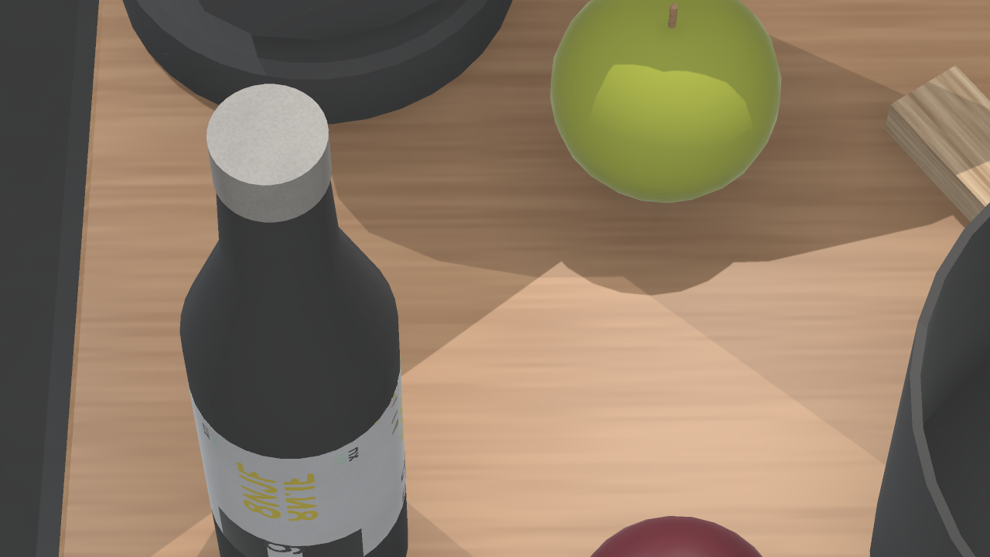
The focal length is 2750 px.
In this image, the depth of the bottle at (292, 349) is roughly 0.725 meters.
In this image, the depth of the surface at (884, 39) is roughly 0.977 meters.
The distance separating the bottle at (292, 349) and the surface at (884, 39) is roughly 0.333 meters.
By my estimate, the surface at (871, 114) is 0.960 meters from the camera.
The depth of the surface at (372, 128) is 0.956 meters.
The distance between the camera and the surface at (167, 378) comes out to 0.904 meters.
Relative to the camera, the surface at (308, 395) sits at a depth of 0.736 meters.
